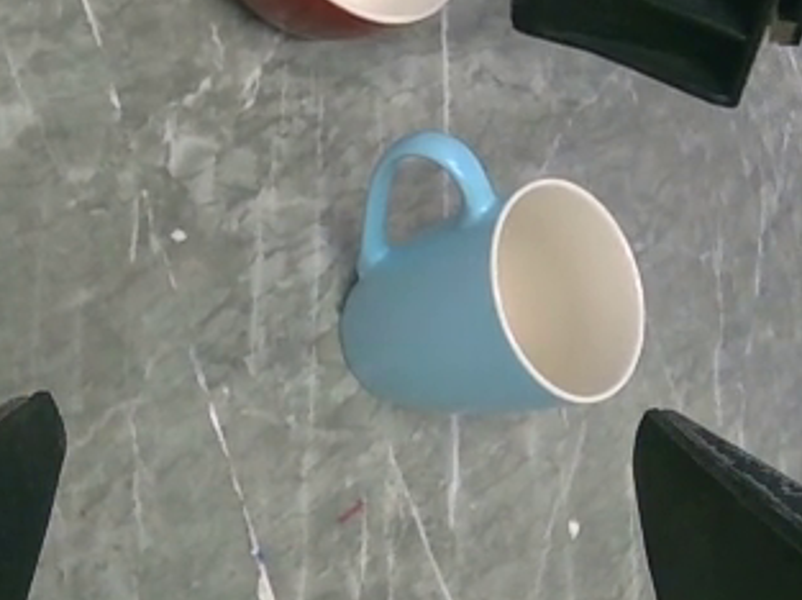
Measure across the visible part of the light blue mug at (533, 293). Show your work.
Real size ≈ 11.3 cm
Endpoints: (362, 257), (643, 316)
Size in pixels = √((643 - 362)² + (316 - 257)²) = 287 px
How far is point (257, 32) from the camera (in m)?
0.424
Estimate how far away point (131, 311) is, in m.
0.363
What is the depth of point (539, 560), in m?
0.473
